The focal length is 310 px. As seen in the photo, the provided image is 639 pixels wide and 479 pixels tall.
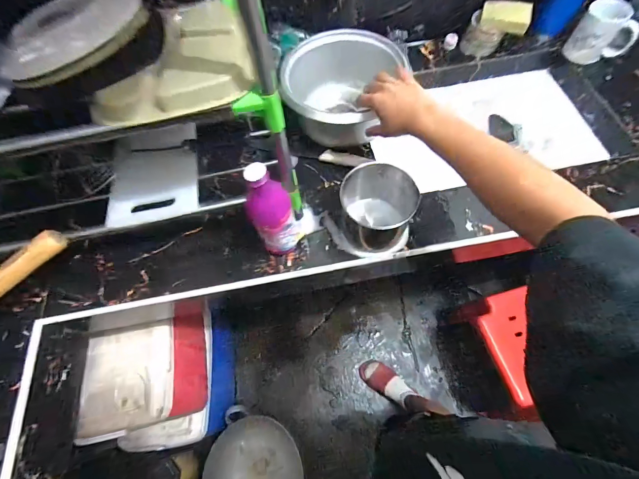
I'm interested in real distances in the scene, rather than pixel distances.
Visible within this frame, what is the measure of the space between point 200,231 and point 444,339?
1.18 metres

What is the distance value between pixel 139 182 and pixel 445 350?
1323mm

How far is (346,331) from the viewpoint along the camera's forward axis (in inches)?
55.39

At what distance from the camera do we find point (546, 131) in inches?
29.56

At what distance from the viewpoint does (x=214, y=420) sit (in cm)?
122.4

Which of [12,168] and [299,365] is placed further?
[299,365]

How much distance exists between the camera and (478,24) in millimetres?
722

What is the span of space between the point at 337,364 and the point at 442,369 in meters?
0.45

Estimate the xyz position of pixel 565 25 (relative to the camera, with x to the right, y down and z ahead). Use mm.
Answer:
(582, -505, 734)

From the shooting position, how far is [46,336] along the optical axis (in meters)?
0.56

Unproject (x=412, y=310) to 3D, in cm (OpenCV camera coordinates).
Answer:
(42.4, 32.3, 141.5)

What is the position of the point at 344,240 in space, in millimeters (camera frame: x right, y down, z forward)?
(48, 2, 590)

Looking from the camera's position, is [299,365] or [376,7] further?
[299,365]

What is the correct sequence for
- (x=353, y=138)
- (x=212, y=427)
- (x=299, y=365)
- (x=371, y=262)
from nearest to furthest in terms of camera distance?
1. (x=371, y=262)
2. (x=353, y=138)
3. (x=212, y=427)
4. (x=299, y=365)

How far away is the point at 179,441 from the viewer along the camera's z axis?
0.93 meters

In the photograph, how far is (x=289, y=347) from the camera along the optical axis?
1.40 metres

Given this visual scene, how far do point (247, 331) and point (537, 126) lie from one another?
49.75 inches

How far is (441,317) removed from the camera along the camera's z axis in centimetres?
140.2

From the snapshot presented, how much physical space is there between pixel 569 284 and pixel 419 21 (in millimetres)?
727

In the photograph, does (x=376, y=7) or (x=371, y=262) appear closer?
(x=371, y=262)

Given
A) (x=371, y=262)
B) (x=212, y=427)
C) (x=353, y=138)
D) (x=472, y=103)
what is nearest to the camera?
(x=371, y=262)

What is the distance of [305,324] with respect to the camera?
143.3cm

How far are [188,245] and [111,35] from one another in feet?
1.20
